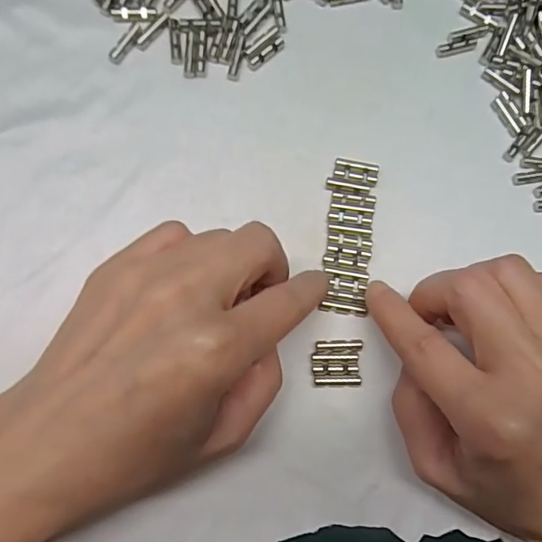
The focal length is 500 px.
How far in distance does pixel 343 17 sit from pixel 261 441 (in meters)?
0.201

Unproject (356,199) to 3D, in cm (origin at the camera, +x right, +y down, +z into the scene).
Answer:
(3.9, -3.2, 22.4)

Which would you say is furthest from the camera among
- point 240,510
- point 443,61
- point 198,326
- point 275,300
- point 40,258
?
point 443,61

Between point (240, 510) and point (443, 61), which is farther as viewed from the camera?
point (443, 61)

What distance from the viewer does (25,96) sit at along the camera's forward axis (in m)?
0.235

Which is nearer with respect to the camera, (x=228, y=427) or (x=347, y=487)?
(x=228, y=427)

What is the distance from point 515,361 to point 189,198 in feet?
0.482

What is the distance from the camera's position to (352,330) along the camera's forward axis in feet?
0.701

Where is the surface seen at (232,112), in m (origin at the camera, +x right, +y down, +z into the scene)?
(-0.017, -0.072, 0.235)

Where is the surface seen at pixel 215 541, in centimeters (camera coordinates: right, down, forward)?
(-2.2, 10.8, 19.4)

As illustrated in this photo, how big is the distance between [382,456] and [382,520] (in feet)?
0.084

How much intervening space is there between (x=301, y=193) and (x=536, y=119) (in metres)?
0.121

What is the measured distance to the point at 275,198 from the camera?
0.227 metres

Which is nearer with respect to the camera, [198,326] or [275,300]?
[198,326]

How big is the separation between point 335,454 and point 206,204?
0.121 meters

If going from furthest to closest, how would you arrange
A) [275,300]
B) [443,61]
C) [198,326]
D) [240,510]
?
[443,61], [240,510], [275,300], [198,326]

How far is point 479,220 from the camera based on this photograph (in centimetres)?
22.8

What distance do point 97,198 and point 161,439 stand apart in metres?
0.117

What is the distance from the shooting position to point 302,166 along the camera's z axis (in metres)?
0.230

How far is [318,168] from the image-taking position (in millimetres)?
230

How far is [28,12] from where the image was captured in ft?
0.799

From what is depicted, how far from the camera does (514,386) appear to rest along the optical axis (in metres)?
0.154

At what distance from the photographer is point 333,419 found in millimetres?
204
